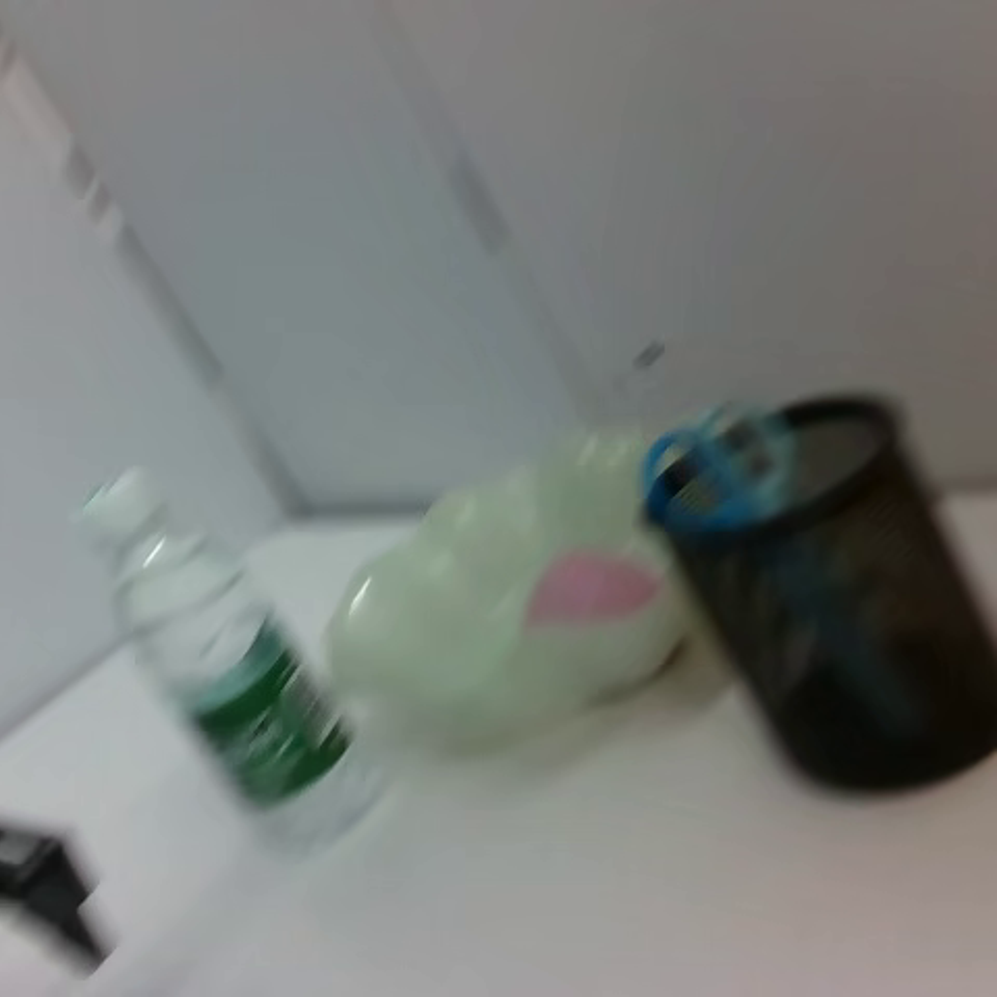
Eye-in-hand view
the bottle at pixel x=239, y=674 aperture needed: 6 centimeters
